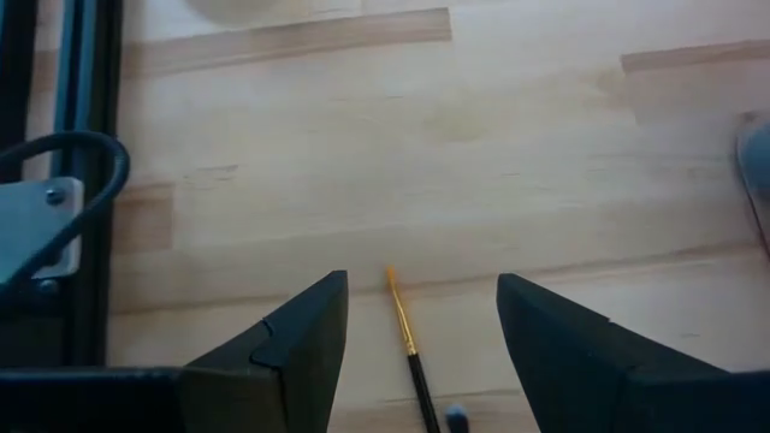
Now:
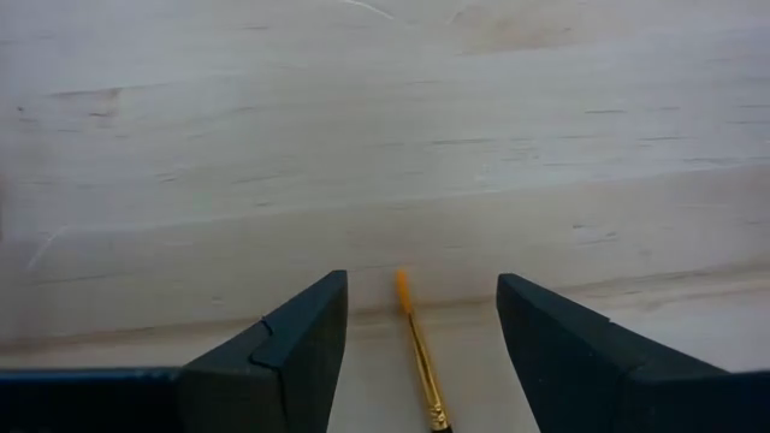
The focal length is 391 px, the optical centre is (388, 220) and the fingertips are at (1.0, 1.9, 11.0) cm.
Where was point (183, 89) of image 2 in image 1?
[269, 164]
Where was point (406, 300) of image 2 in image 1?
[393, 283]
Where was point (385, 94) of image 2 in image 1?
[383, 166]
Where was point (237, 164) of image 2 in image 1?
[297, 205]
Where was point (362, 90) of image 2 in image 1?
[370, 164]
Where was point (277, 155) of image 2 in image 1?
[319, 200]
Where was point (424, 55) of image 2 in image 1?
[406, 144]
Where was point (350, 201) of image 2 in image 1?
[360, 226]
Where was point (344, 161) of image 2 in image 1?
[358, 204]
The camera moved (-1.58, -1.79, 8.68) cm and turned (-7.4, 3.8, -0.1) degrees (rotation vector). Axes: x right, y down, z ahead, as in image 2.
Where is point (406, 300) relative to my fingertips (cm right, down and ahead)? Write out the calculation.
Match in image 1: (393, 283)
Lens distortion: small
Corrected for the turn = (393, 283) rotated by (7.4, -3.8, 0.1) degrees = (367, 232)
Parallax in y = 232 - 300 = -68 px
Pixels from centre = 232 - 220 = 12 px
Depth = (focal length * move down - pixels from centre * move ahead) / parallax = (391 * (-1.79) - 12 * 8.68) / (-68) = (-699.89 - 104.16) / (-68) = -804.05 / (-68) = 11.8 cm
Right of the camera = (x - centre x) * depth / focal length = (406 - 388) * 11.8 / 391 = 0.5 cm
Down from the camera = (y - centre y) * depth / focal length = (300 - 220) * 11.8 / 391 = 2.4 cm
Offset = (right, down, depth) - fingertips = (0.5, 2.4, 11.8) - (1.0, 1.9, 11.0) = (-0.5, 0.5, 0.8) cm
Is that point where the fingertips would close? maybe
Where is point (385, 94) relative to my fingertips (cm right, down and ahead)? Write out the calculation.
Match in image 1: (383, 166)
Lens distortion: small
Corrected for the turn = (383, 166) rotated by (7.4, -3.8, 0.1) degrees = (357, 113)
Parallax in x = 357 - 385 = -28 px
Pixels from centre = 357 - 388 = -31 px
Depth = (focal length * move right - pixels from centre * move ahead) / parallax = (391 * (-1.58) - (-31) * 8.68) / (-28) = (-617.78 - (-269.08)) / (-28) = -348.7 / (-28) = 12.5 cm
Right of the camera = (x - centre x) * depth / focal length = (385 - 388) * 12.5 / 391 = -0.1 cm
Down from the camera = (y - centre y) * depth / focal length = (94 - 220) * 12.5 / 391 = -4.0 cm
Offset = (right, down, depth) - fingertips = (-0.1, -4.0, 12.5) - (1.0, 1.9, 11.0) = (-1.1, -5.9, 1.5) cm
Is that point where the fingertips would close? no
